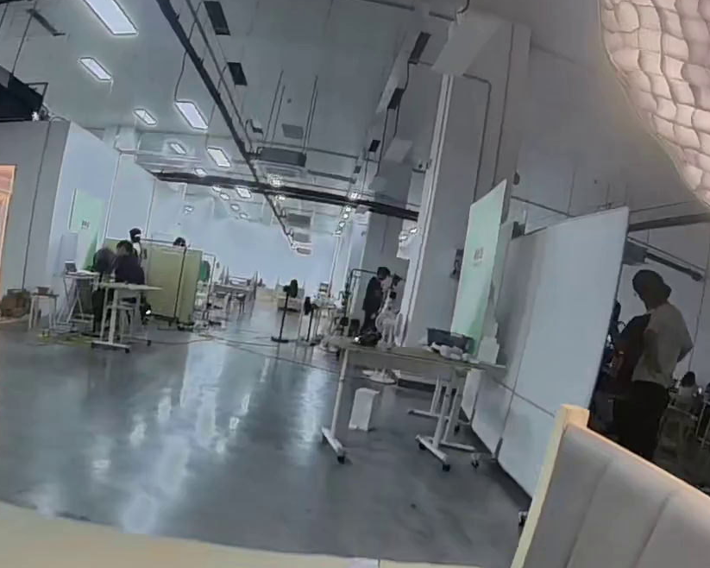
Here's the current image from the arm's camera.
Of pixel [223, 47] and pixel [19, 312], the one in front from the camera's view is pixel [19, 312].
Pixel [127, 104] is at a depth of 7.27 metres.
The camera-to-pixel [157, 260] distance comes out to 6.60 metres.
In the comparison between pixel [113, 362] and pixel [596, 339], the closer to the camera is pixel [596, 339].
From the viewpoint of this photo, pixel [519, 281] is 3.81 metres away.
